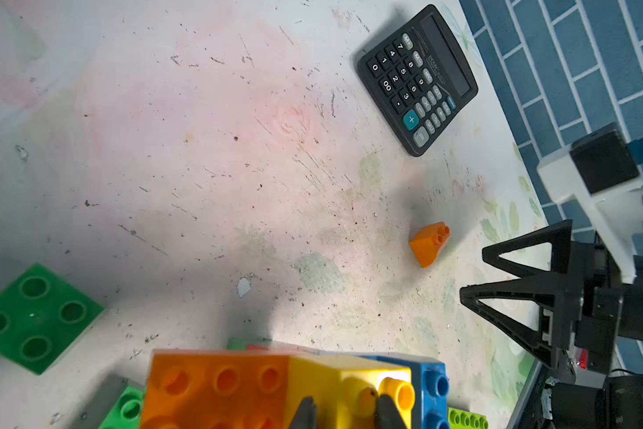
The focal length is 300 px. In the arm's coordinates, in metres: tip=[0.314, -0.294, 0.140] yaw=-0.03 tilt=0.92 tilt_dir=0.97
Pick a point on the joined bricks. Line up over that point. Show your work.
Joined bricks: pixel (280, 384)
Going straight down, the gripper lands at: (345, 400)
Gap right in the image: about -0.012 m
Gap up in the image: about 0.002 m
Image right, in the arm's axes = (cos(yaw), sin(yaw)) = (cos(-0.03), sin(-0.03)) = (1.000, -0.030)
Image up, in the arm's axes = (-sin(yaw), cos(yaw)) = (0.030, 1.000)
Move = gap right * image right + gap up * image up = -0.012 * (1.000, -0.030) + 0.002 * (0.030, 1.000) = (-0.012, 0.002) m
Target = tip + move = (0.314, -0.294) + (-0.012, 0.002) = (0.302, -0.292) m
Distance to move = sqrt((-0.012)^2 + 0.002^2) = 0.012 m
Lined up before moving (within 0.02 m)? 0.012 < 0.02, so yes
